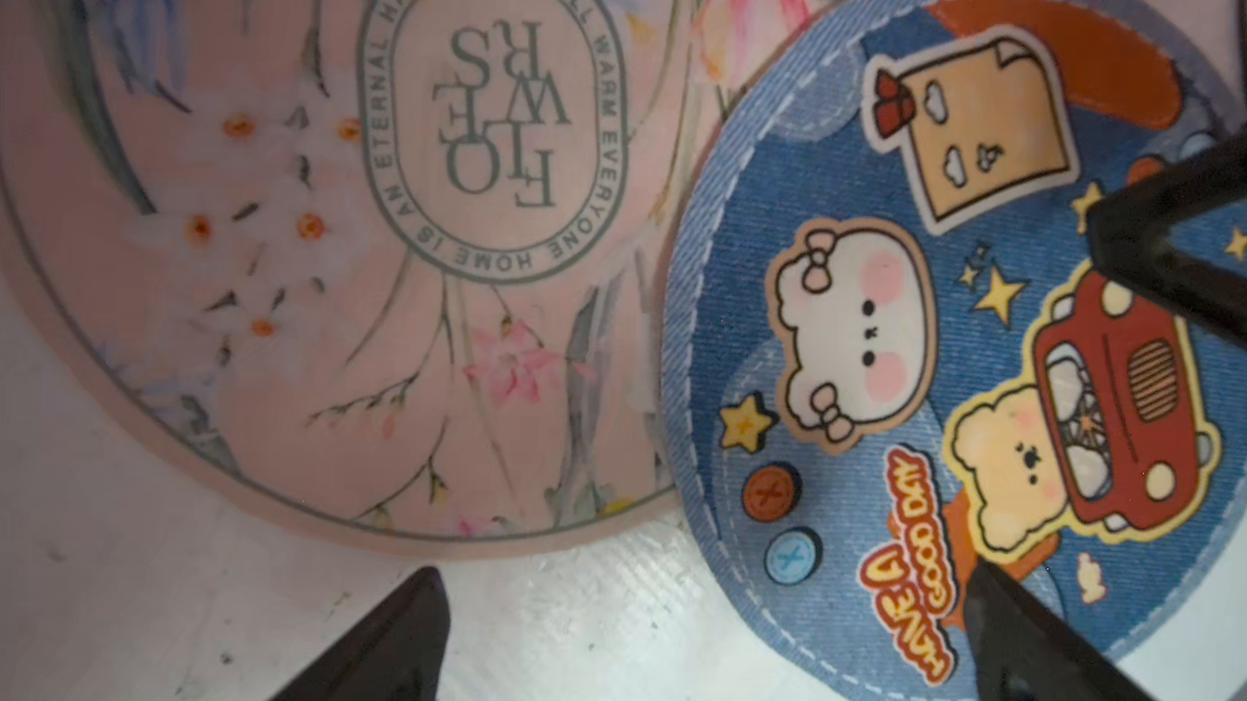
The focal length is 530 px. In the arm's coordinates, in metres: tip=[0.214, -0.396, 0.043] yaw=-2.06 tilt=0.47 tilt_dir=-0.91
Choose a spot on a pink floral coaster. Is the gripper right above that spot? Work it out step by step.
Pink floral coaster: pixel (348, 85)
Going straight down, the gripper lands at: (674, 521)
Error right in the image ≈ -0.065 m
Error up in the image ≈ 0.090 m
Image right, in the arm's axes = (cos(yaw), sin(yaw)) = (cos(-2.06), sin(-2.06)) = (-0.470, -0.883)
Image up, in the arm's axes = (-sin(yaw), cos(yaw)) = (0.883, -0.470)
Move = error right * image right + error up * image up = -0.065 * (-0.470, -0.883) + 0.090 * (0.883, -0.470) = (0.110, 0.015) m
New position = tip + move = (0.214, -0.396) + (0.110, 0.015) = (0.324, -0.381) m
Distance to move = sqrt(0.110^2 + 0.015^2) = 0.111 m
Lined up (within 0.02 m)? 0.111 >= 0.02, so no
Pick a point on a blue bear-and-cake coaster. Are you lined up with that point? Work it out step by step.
Blue bear-and-cake coaster: pixel (931, 403)
Going straight down, the gripper lands at: (674, 521)
Error right in the image ≈ 0.065 m
Error up in the image ≈ 0.024 m
Image right, in the arm's axes = (cos(yaw), sin(yaw)) = (cos(-2.06), sin(-2.06)) = (-0.470, -0.883)
Image up, in the arm's axes = (-sin(yaw), cos(yaw)) = (0.883, -0.470)
Move = error right * image right + error up * image up = 0.065 * (-0.470, -0.883) + 0.024 * (0.883, -0.470) = (-0.009, -0.069) m
New position = tip + move = (0.214, -0.396) + (-0.009, -0.069) = (0.205, -0.465) m
Distance to move = sqrt((-0.009)^2 + (-0.069)^2) = 0.070 m
Lined up (within 0.02 m)? 0.070 >= 0.02, so no
